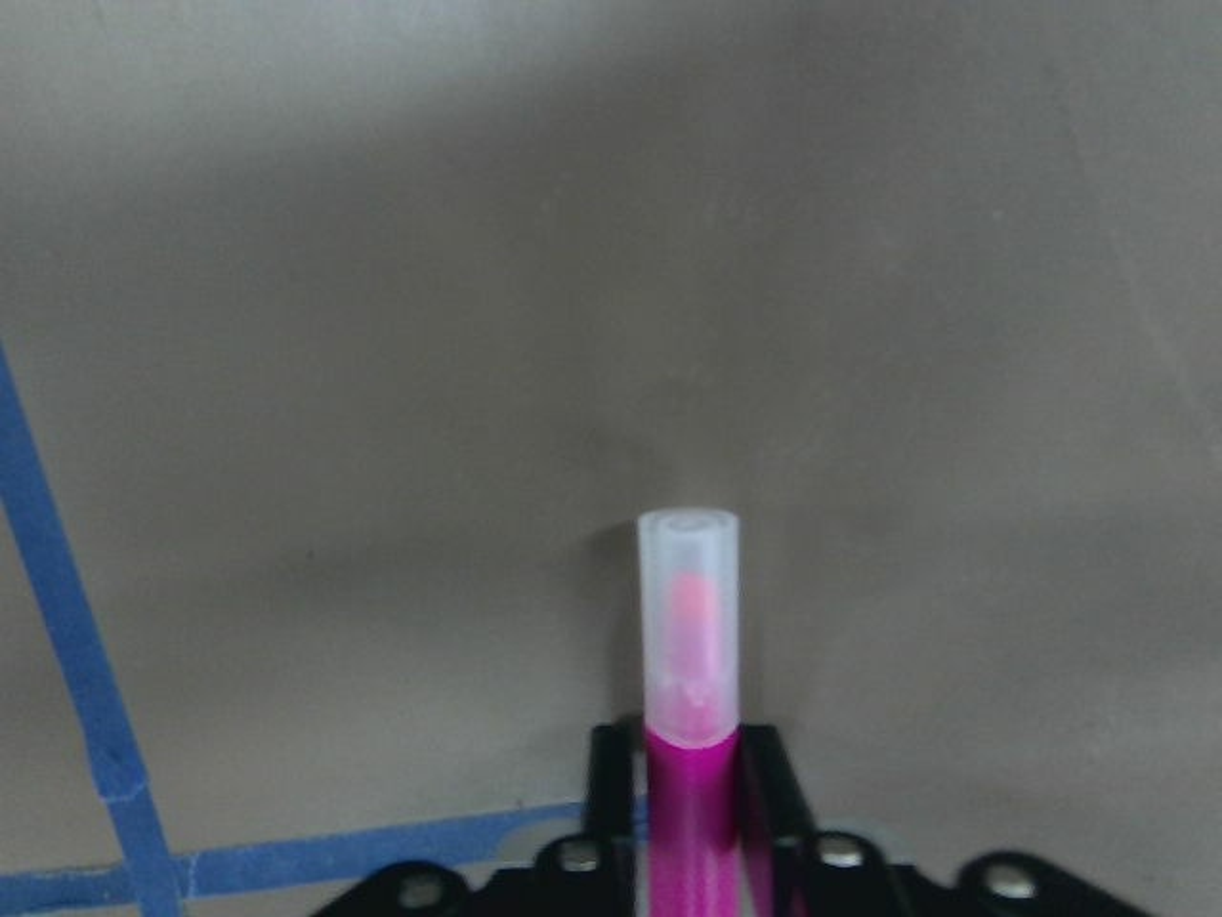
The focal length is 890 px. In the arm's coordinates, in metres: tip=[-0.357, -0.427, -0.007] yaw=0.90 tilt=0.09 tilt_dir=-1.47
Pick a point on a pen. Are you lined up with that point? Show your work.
Pen: pixel (690, 545)
Spot straight below the gripper: (684, 779)
Gap right in the picture ≈ 0.000 m
Gap up in the picture ≈ 0.046 m
Picture right, in the arm's axes = (cos(yaw), sin(yaw)) = (cos(0.90), sin(0.90)) = (0.622, 0.783)
Picture up, in the arm's axes = (-sin(yaw), cos(yaw)) = (-0.783, 0.622)
Move = gap right × picture right + gap up × picture up = 0.000 × (0.622, 0.783) + 0.046 × (-0.783, 0.622) = (-0.036, 0.029) m
Target = tip + move = (-0.357, -0.427) + (-0.036, 0.029) = (-0.393, -0.398) m
Length of the move = √((-0.036)² + 0.029²) = 0.046 m
Lined up (within 0.02 m)? 0.046 ≥ 0.02, so no
